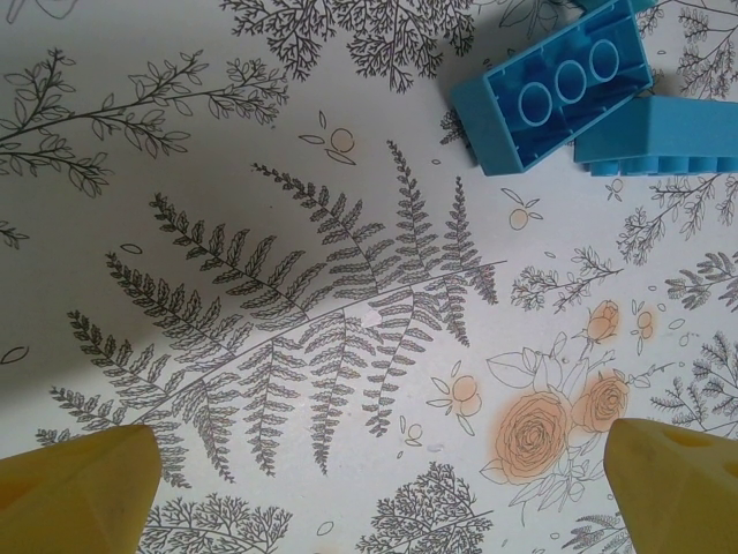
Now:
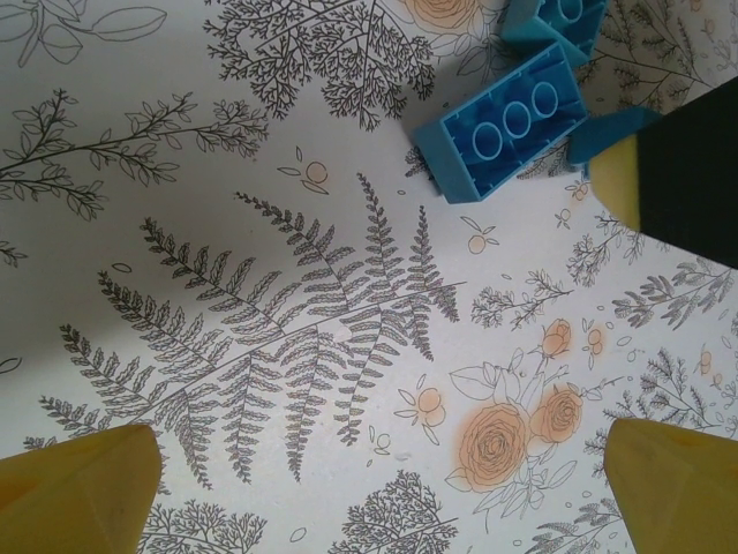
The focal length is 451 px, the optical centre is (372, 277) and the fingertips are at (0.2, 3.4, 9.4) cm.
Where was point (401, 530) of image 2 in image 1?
[433, 523]
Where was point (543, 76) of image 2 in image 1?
[604, 34]
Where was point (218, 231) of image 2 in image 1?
[235, 207]
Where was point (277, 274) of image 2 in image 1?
[300, 253]
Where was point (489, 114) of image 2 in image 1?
[538, 75]
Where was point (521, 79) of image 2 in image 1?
[579, 34]
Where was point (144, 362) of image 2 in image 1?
[159, 351]
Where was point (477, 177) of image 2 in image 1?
[521, 145]
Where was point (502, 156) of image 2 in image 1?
[549, 124]
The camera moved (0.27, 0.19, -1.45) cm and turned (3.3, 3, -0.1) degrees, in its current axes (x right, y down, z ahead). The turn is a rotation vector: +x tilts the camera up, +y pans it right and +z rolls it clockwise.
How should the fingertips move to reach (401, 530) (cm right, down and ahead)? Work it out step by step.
Match in image 1: (433, 523)
Lens distortion: small
Corrected for the turn = (433, 523) rotated by (-3.3, -3, 0.1) degrees = (410, 556)
Parallax in y = 556 − 530 = 26 px
Pixels from centre = 556 − 277 = 279 px
Depth = (focal length × move down − pixels from centre × move ahead) ÷ parallax = (451 × 0.19 − 279 × (-1.45)) ÷ 26 = (85.69 − (-404.55)) ÷ 26 = 490.24 ÷ 26 = 18.9 cm
Right of the camera = (x − centre x) × depth ÷ focal length = (401 − 372) × 18.9 ÷ 451 = 1.2 cm
Down from the camera = (y − centre y) × depth ÷ focal length = (530 − 277) × 18.9 ÷ 451 = 10.6 cm
From the fingertips = (right, down, depth) − fingertips = (1.2, 10.6, 18.9) − (0.2, 3.4, 9.4) = (1.0, 7.2, 9.5) cm
Between the fingers? no
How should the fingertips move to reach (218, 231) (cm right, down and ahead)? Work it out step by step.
Match in image 1: (235, 207)
Lens distortion: small
Corrected for the turn = (235, 207) rotated by (-3.3, -3, 0.1) degrees = (210, 232)
Parallax in x = 210 − 218 = -8 px, too small to triangulate
Estimated depth ≈ 14.3 cm
Right of the camera = (x − centre x) × depth ÷ focal length = (218 − 372) × 14.3 ÷ 451 = -4.9 cm
Down from the camera = (y − centre y) × depth ÷ focal length = (231 − 277) × 14.3 ÷ 451 = -1.5 cm
From the fingertips = (right, down, depth) − fingertips = (-4.9, -1.5, 14.3) − (0.2, 3.4, 9.4) = (-5.1, -4.9, 4.9) cm
Between the fingers? no
